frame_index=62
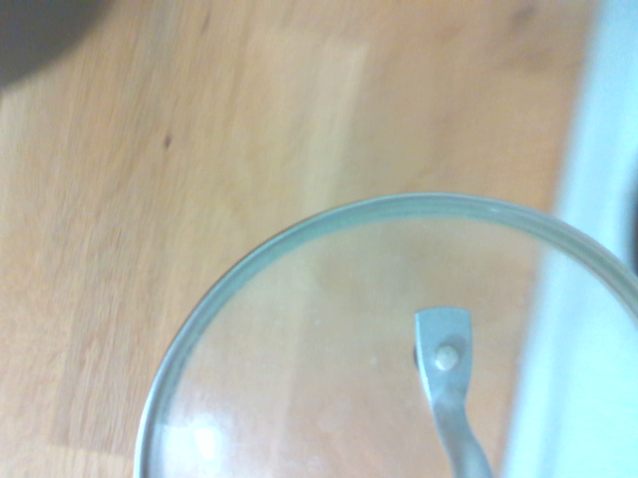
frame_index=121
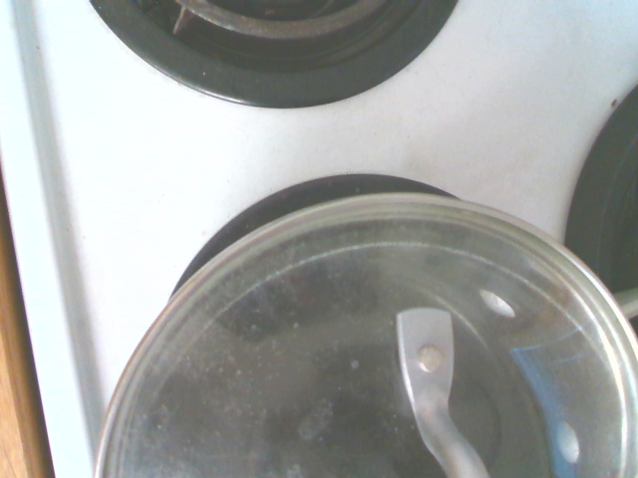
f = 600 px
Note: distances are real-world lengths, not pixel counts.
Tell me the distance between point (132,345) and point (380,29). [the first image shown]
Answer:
19.6 centimetres
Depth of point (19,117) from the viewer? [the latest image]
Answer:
25.4 centimetres
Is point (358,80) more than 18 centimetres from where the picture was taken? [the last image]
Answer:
yes
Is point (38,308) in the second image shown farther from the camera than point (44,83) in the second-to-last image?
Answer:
no
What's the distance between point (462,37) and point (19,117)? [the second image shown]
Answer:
19.4 centimetres
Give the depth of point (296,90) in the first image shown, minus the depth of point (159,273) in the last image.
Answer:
3.9 centimetres
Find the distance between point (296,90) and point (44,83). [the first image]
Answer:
12.4 centimetres
